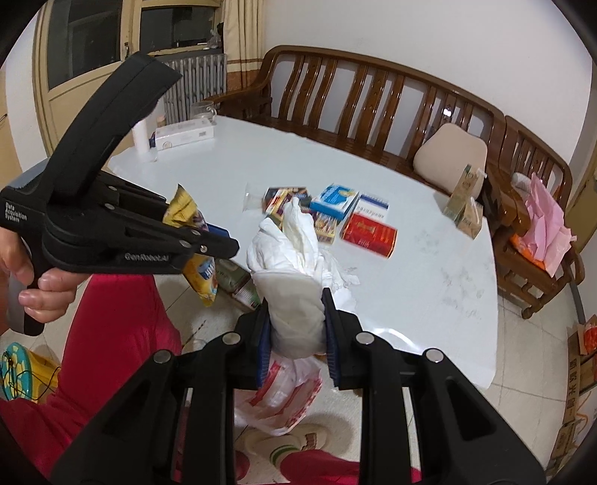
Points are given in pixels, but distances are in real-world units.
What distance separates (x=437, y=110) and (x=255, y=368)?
1566mm

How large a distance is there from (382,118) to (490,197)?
80.9 cm

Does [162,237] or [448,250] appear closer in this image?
[162,237]

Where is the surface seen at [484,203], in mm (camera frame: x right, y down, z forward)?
(905, -187, 843)

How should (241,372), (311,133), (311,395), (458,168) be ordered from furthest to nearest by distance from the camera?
1. (311,133)
2. (458,168)
3. (311,395)
4. (241,372)

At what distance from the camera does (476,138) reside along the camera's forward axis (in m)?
0.896

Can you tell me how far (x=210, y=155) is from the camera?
0.554 m

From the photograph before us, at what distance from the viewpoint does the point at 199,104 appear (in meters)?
0.671

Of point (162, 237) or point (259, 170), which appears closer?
point (162, 237)

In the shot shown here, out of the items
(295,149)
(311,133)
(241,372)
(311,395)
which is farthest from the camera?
(311,133)

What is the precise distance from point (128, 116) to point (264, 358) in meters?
0.117

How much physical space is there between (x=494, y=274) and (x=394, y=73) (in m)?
1.330

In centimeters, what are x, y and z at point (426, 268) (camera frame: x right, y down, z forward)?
(22.1, 4.6, 35.3)

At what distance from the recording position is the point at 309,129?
1414 millimetres

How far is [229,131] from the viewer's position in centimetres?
67.8

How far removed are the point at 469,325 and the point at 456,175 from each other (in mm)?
998

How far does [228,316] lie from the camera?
79.6 cm

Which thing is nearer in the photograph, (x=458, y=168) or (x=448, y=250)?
(x=448, y=250)

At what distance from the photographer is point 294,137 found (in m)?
0.680

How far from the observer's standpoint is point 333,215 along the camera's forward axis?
1.252 ft

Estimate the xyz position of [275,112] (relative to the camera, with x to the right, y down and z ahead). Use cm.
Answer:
(-17.5, -100.3, 156.7)

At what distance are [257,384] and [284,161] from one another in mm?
555

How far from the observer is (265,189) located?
46.3 cm
